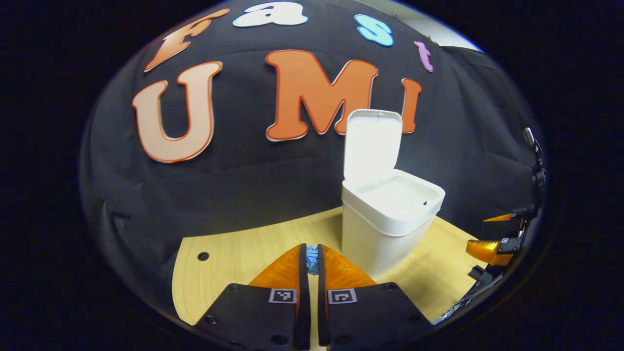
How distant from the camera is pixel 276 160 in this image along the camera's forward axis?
1.374 feet

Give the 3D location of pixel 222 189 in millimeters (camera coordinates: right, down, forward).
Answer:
(-264, 34, 408)

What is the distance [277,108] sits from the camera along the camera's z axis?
33.5 centimetres

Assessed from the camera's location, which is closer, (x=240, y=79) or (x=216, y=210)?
(x=240, y=79)

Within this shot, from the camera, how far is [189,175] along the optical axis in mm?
344

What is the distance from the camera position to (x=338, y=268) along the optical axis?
0.287 feet

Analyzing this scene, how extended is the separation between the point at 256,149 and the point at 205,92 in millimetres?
222

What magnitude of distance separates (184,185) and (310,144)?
402mm

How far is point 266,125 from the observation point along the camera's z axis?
35.5 centimetres

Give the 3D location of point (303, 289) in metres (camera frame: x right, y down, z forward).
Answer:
(-0.004, 0.065, 0.062)

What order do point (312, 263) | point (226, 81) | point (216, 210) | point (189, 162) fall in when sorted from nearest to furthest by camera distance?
point (312, 263) < point (226, 81) < point (189, 162) < point (216, 210)

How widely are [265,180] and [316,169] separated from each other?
0.156m

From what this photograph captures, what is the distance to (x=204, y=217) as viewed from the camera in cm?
43.8

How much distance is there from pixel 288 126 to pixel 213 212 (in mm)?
396

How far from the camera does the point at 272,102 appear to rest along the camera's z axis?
0.325m

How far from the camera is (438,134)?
0.434 meters

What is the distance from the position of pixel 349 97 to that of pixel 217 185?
18.11 inches

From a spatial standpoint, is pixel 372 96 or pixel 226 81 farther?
pixel 372 96

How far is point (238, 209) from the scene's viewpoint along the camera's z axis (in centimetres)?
46.1

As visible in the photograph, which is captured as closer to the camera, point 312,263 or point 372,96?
point 312,263

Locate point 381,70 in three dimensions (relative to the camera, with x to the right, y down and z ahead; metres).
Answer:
(0.196, -0.347, 0.301)

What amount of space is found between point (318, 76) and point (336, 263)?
41.7cm

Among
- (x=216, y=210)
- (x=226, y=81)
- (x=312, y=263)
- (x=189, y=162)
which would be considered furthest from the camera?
(x=216, y=210)
